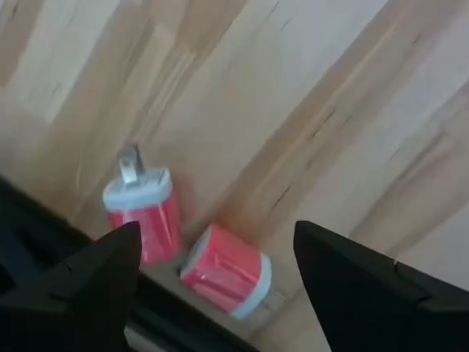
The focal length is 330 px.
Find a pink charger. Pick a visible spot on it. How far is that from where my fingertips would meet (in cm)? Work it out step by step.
Where the fingertips would meet: pixel (220, 232), depth ≈ 11.0 cm
Pink charger: pixel (225, 272), depth ≈ 15.0 cm
Ahead = object depth - fingertip depth = 15.0 - 11.0 = 4.0 cm
Right of the fingertips ≈ 0.6 cm
Down from the fingertips ≈ 2.6 cm
Straight-line distance = sqrt(ahead^2 + right^2 + down^2) = sqrt(4.0^2 + 0.6^2 + 2.6^2) = 4.8 cm
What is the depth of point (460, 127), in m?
0.133
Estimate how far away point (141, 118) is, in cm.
14.8
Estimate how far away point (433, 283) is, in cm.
6.5
